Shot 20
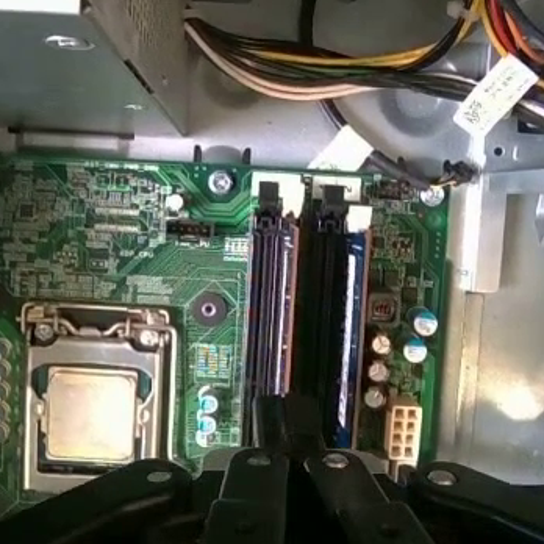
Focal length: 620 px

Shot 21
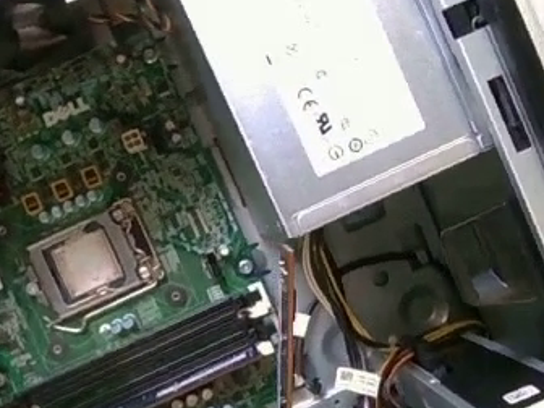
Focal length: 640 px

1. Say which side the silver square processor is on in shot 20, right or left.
Left.
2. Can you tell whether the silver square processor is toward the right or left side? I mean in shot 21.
Left.
